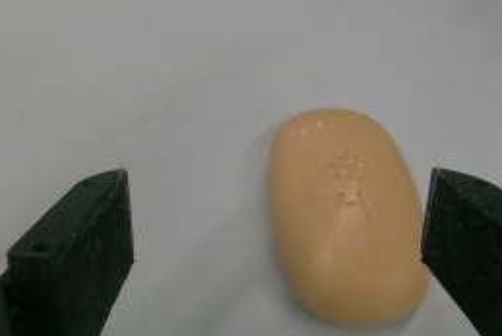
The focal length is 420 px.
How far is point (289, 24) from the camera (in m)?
0.24
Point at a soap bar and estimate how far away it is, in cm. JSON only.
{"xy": [345, 212], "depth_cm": 15.2}
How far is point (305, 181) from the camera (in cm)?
16.2
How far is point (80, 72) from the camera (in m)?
0.23
